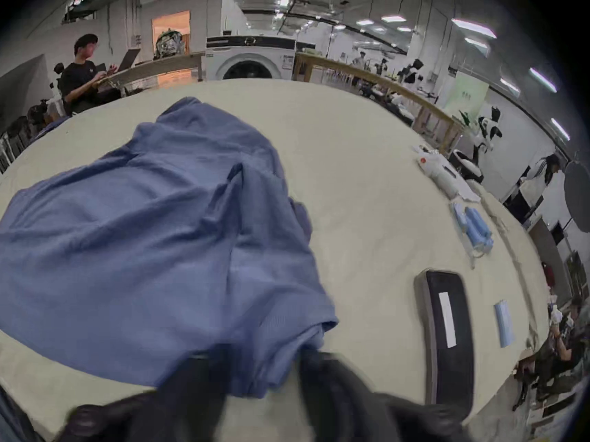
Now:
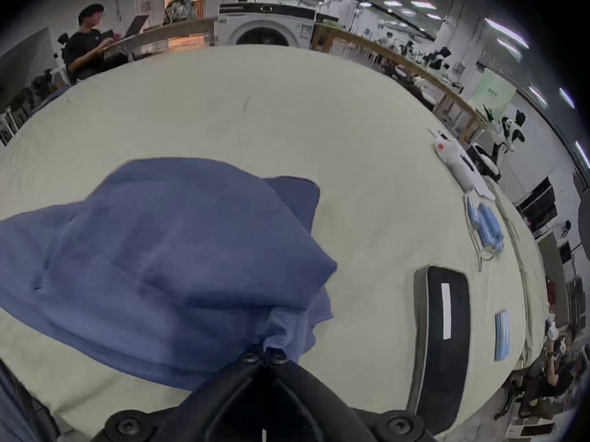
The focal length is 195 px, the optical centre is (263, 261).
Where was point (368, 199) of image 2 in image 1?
[360, 215]
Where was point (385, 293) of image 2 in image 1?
[386, 298]
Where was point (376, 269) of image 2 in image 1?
[375, 277]
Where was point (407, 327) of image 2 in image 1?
[412, 327]
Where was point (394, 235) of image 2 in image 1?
[388, 245]
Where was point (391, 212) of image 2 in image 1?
[382, 225]
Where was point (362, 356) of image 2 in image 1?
[374, 359]
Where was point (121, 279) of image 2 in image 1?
[133, 303]
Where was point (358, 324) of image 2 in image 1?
[366, 329]
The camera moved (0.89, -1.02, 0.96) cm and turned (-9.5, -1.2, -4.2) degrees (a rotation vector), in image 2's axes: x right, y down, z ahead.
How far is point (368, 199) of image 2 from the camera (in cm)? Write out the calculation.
Match in image 1: (360, 215)
Lens distortion: too large to triangulate
Depth: about 16.6 cm
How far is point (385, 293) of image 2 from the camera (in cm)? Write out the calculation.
Match in image 1: (386, 298)
Lens distortion: too large to triangulate
Depth: about 13.4 cm
